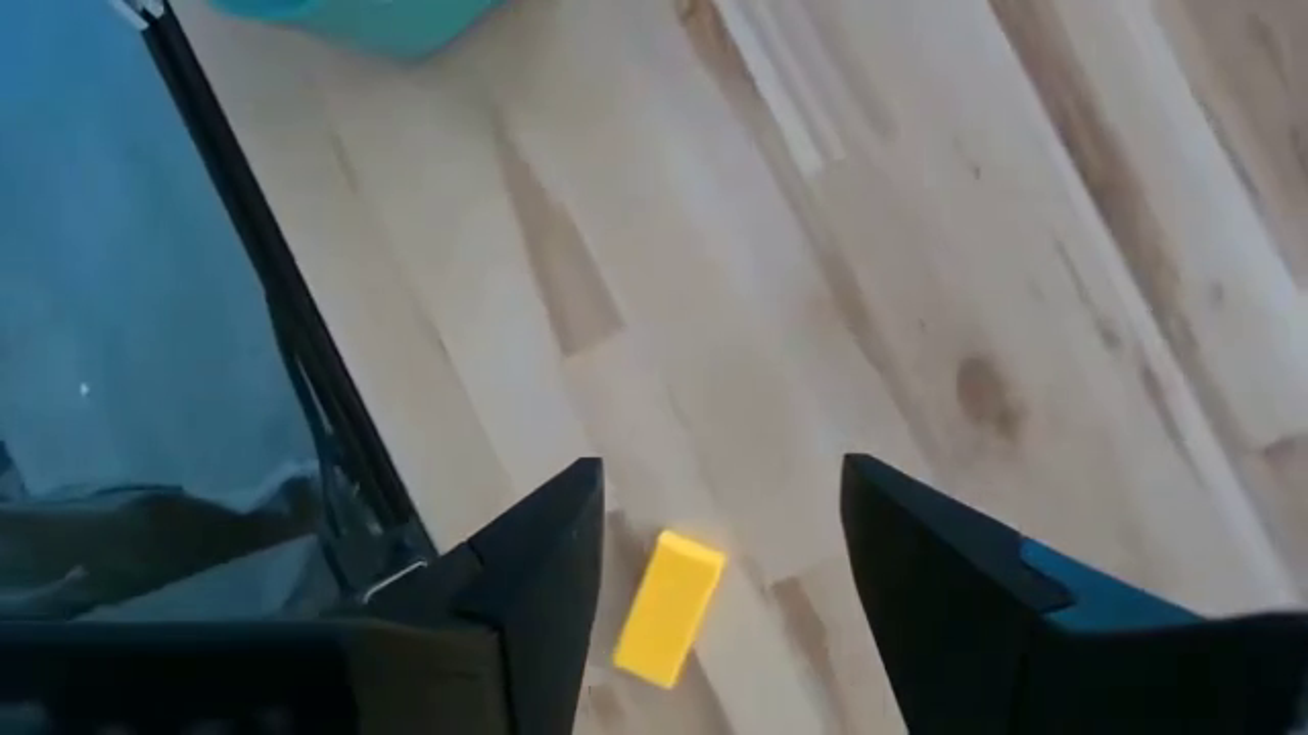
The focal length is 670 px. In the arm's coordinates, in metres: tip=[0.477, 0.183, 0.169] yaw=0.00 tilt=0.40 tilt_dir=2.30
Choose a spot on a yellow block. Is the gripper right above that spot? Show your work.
Yellow block: pixel (683, 570)
Where the gripper would land: (806, 388)
Gap right in the picture ≈ -0.048 m
Gap up in the picture ≈ -0.076 m
Picture right, in the arm's axes = (cos(yaw), sin(yaw)) = (cos(0.00), sin(0.00)) = (1.000, 0.000)
Picture up, in the arm's axes = (-sin(yaw), cos(yaw)) = (0.000, 1.000)
Move = gap right × picture right + gap up × picture up = -0.048 × (1.000, 0.000) + (-0.076) × (0.000, 1.000) = (-0.048, -0.076) m
Target = tip + move = (0.477, 0.183) + (-0.048, -0.076) = (0.429, 0.107) m
Distance to move = √((-0.048)² + (-0.076)²) = 0.090 m
Lined up (within 0.02 m)? 0.090 ≥ 0.02, so no
